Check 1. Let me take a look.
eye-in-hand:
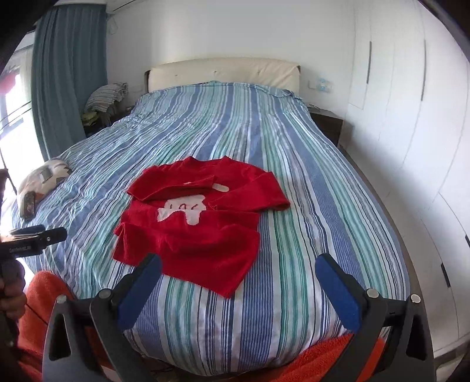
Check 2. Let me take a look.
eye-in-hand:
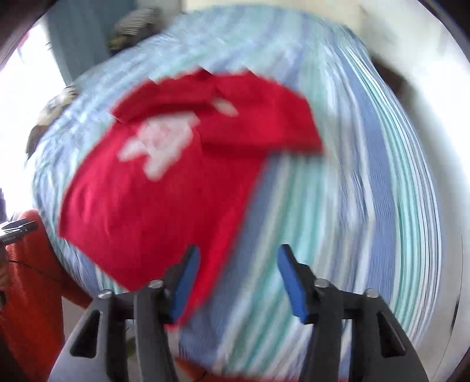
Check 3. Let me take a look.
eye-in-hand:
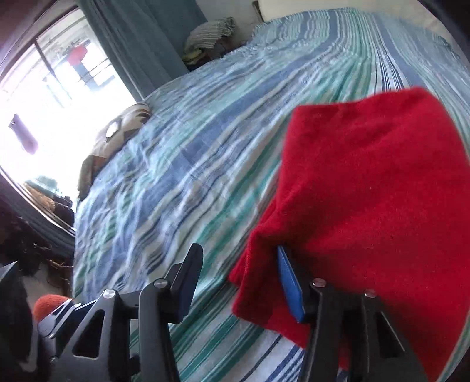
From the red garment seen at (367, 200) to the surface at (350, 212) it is 1.6 centimetres.
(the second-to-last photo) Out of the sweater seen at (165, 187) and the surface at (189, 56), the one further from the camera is the surface at (189, 56).
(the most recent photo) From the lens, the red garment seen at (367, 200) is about 9.7 centimetres away.
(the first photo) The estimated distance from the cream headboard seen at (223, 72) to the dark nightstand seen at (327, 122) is 111.3 centimetres.
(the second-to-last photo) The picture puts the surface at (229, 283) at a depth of 18.8 centimetres.
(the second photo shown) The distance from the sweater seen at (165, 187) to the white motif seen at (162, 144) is 9.2 centimetres.
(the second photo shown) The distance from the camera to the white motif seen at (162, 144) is 27.5 centimetres.
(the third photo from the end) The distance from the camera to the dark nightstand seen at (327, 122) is 146.0 centimetres.
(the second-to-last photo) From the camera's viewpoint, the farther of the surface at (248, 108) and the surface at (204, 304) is the surface at (248, 108).
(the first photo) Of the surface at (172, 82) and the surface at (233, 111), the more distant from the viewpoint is the surface at (172, 82).
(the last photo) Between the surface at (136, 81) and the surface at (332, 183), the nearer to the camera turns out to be the surface at (332, 183).
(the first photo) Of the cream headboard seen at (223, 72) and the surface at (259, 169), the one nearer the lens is the surface at (259, 169).
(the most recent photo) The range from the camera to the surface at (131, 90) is 127.1 centimetres.
